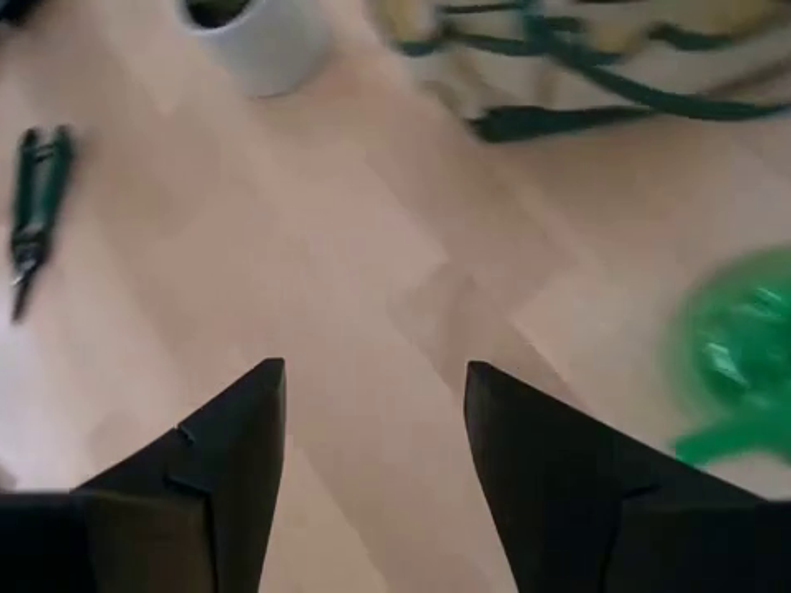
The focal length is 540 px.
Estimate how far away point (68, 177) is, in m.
0.443
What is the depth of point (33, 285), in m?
0.434
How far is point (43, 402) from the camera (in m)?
0.404
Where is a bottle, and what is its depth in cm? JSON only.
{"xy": [778, 354], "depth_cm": 23.1}
